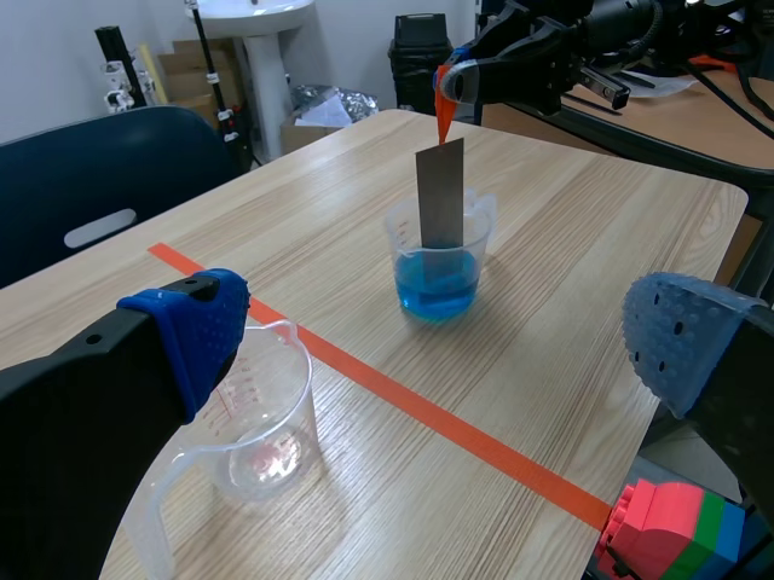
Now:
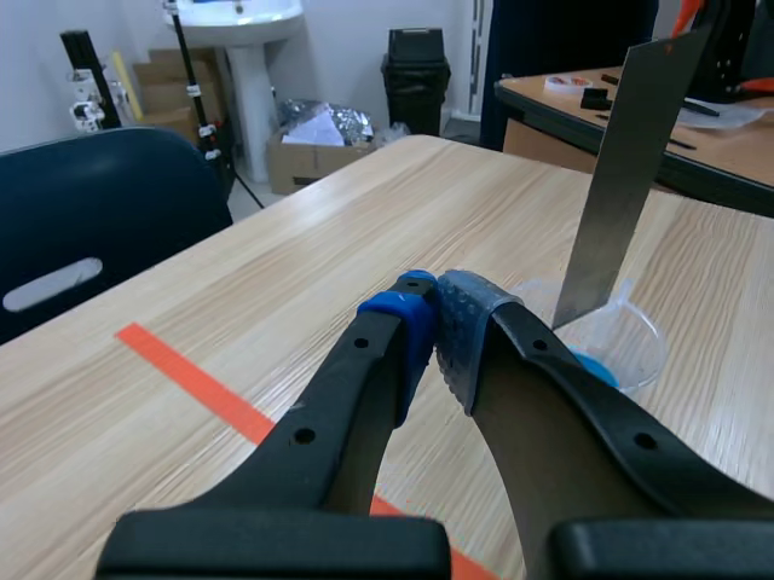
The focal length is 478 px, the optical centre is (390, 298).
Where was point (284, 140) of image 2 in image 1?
[297, 123]
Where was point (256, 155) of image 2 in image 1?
[272, 137]
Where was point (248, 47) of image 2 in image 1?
[263, 37]
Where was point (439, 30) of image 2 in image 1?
[442, 15]
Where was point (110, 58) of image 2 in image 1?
[138, 50]
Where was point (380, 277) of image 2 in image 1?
[340, 211]
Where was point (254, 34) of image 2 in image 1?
[268, 24]
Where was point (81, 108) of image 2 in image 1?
[114, 95]
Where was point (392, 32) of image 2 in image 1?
[398, 18]
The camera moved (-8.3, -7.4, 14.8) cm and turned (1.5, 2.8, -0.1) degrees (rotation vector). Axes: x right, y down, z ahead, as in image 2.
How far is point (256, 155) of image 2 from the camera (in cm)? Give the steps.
Same point in image 1: (272, 137)
Lens distortion: small
Corrected for the turn = (272, 137) rotated by (-1.5, -2.8, 0.1) degrees = (248, 149)
Disparity in x = 248 - 256 = -8 px, too small to triangulate
Depth by eye ≈ 228.4 cm
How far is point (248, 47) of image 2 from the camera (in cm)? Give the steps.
Same point in image 1: (263, 37)
Lens distortion: small
Corrected for the turn = (263, 37) rotated by (-1.5, -2.8, 0.1) degrees = (240, 49)
Disparity in x = 240 - 248 = -8 px, too small to triangulate
Depth by eye ≈ 208.7 cm
